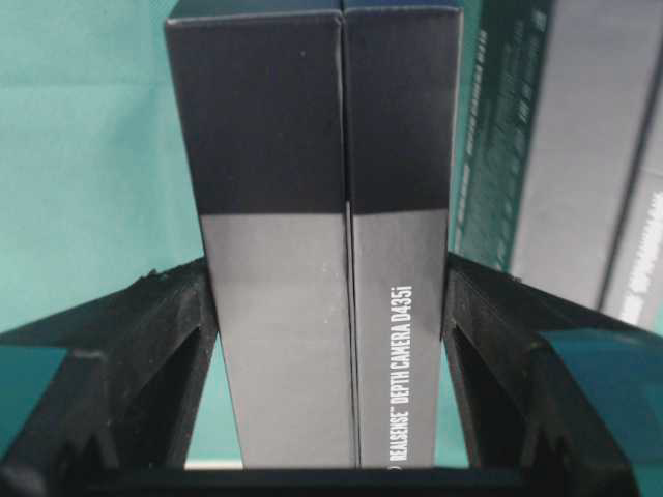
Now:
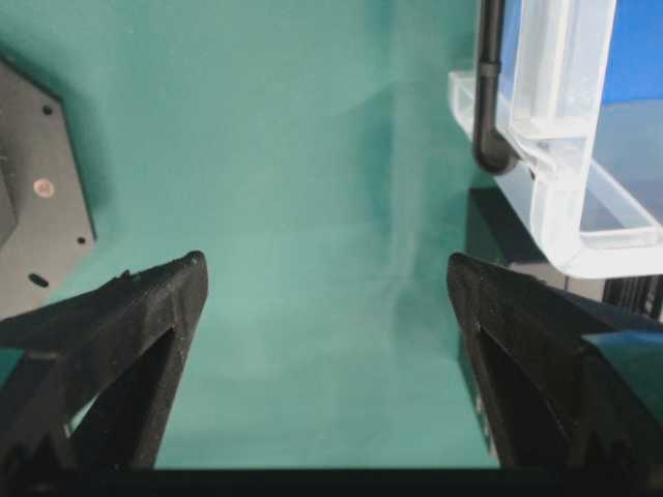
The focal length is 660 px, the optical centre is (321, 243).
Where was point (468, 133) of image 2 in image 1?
out of view
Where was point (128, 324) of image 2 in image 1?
on the gripper
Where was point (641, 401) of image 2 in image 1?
on the gripper
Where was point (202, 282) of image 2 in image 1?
moved
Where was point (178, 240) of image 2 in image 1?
out of view
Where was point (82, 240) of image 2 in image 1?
out of view
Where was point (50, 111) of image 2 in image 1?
out of view
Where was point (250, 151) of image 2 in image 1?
out of view
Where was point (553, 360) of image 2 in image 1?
on the gripper
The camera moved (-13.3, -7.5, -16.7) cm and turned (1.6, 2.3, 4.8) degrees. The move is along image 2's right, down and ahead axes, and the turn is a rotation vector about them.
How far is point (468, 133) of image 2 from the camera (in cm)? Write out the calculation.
In image 1: out of view, so can't triangulate
Depth by eye ~ 36.1 cm
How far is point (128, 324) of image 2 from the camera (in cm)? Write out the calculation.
In image 1: it moves with the camera, so can't triangulate
Depth by eye ~ 12.2 cm
